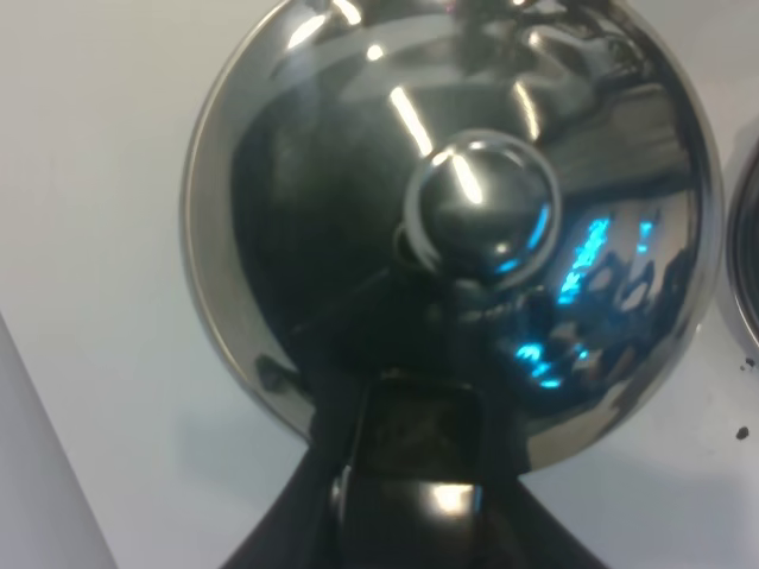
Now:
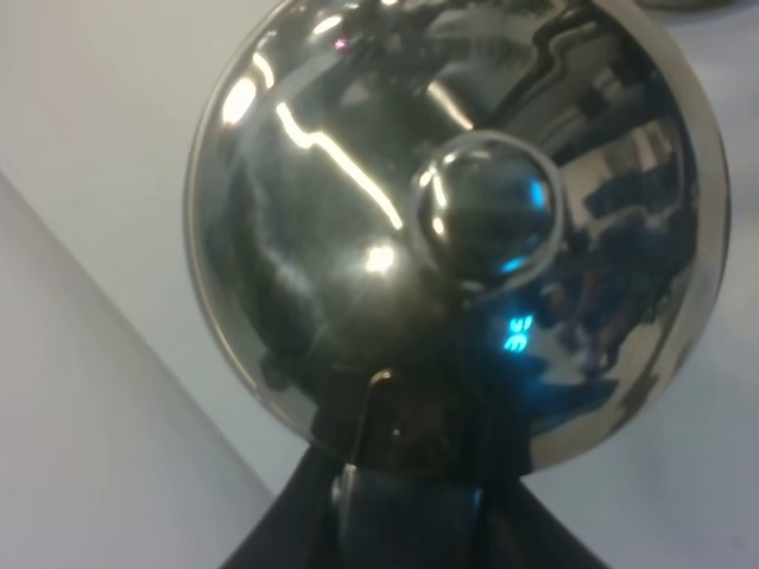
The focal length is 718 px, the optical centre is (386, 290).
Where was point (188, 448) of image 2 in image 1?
out of view
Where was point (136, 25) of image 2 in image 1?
out of view
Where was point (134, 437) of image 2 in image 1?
out of view
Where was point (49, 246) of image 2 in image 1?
out of view
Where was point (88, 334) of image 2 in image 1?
out of view
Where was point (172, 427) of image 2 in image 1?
out of view
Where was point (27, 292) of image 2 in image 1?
out of view
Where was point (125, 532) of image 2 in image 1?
out of view
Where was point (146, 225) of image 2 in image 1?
out of view
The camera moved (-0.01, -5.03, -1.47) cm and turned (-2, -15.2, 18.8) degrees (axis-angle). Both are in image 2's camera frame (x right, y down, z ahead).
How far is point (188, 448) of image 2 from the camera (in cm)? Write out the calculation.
In image 1: out of view, so can't triangulate
Depth by eye ≈ 39.0 cm
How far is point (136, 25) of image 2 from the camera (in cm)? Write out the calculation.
In image 1: out of view, so can't triangulate
Depth by eye ≈ 31.0 cm
